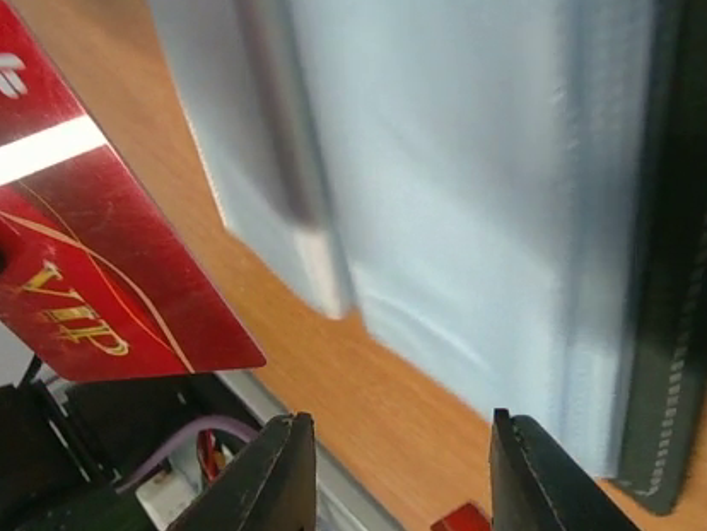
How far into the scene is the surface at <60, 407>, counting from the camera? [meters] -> 0.405 meters
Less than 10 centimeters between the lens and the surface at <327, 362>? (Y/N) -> N
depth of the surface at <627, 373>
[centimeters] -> 10.0 centimeters
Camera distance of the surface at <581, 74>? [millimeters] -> 75 millimeters
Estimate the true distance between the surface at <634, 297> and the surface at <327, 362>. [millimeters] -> 156 millimeters
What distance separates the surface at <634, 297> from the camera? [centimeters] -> 9.1 centimeters
